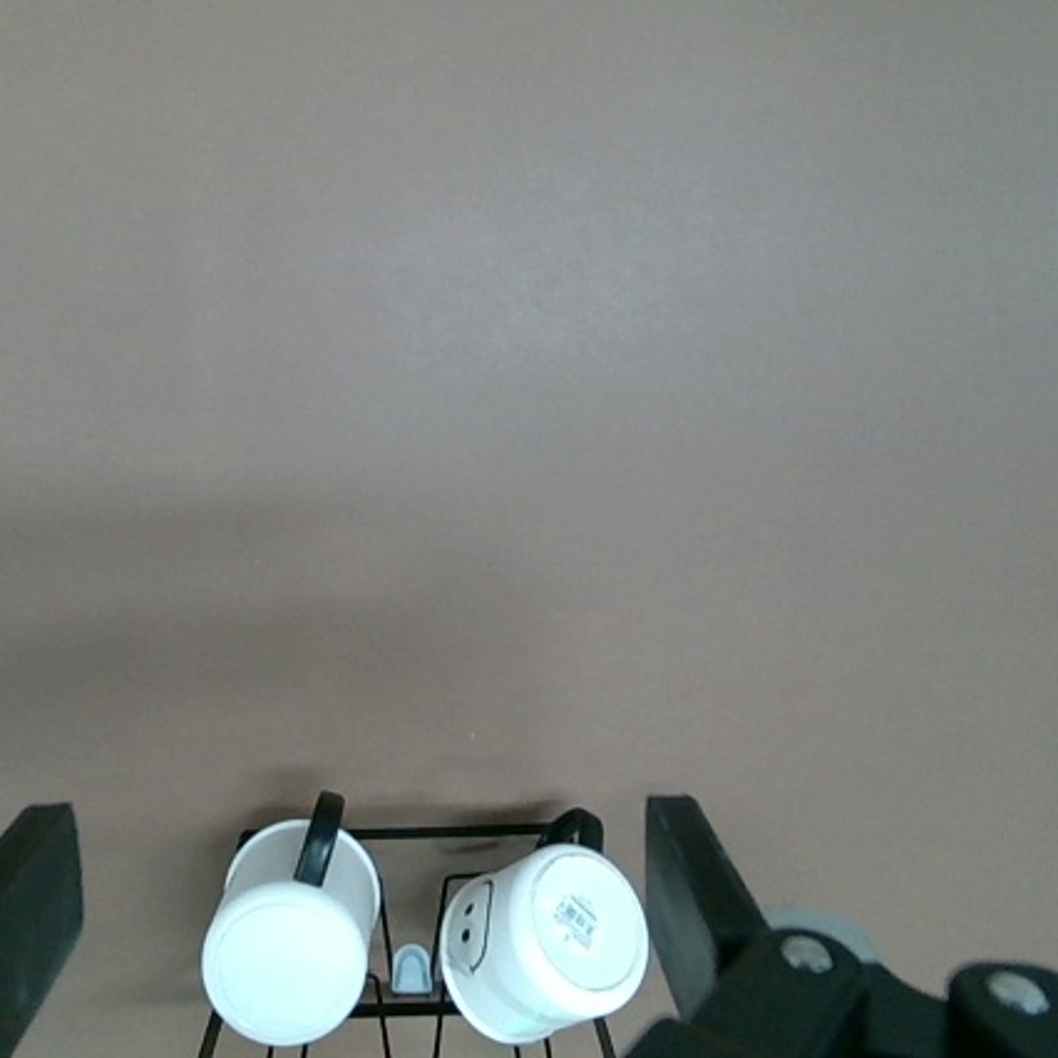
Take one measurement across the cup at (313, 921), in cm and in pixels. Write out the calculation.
Physical size ≈ 8.2 cm
Edges: (219, 904), (370, 932)
Size in pixels = √((370 − 219)² + (932 − 904)²) = 154 px
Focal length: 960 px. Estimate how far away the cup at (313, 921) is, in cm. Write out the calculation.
Distance = focal length × physical size / size in pixels = 960 × 8.2 / 154 = 51.1 cm
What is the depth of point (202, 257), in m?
0.609
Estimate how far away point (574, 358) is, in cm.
62.0
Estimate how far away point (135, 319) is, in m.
0.612
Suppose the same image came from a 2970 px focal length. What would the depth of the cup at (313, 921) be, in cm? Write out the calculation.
Distance = focal length × physical size / size in pixels = 2970 × 8.2 / 154 = 158.1 cm
